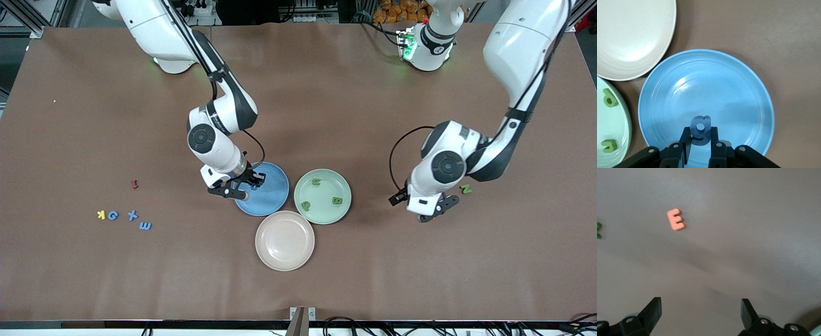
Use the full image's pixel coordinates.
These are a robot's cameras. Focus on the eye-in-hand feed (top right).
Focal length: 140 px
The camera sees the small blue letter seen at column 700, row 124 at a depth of 5.9 in.
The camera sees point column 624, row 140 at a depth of 9.8 in.
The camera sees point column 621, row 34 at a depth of 8.9 in.
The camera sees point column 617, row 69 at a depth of 8.9 in.
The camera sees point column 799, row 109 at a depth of 7.6 in.
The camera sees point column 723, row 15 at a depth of 7.6 in.
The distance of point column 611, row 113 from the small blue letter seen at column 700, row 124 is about 8.0 in.
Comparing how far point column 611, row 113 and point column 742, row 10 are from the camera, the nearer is point column 742, row 10.
